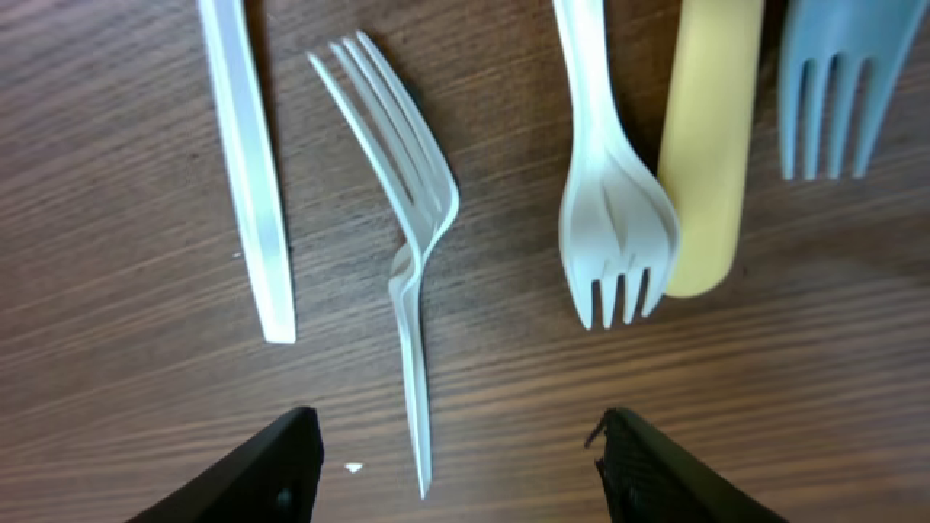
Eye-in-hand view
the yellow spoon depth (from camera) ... 99 millimeters
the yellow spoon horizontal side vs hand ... right
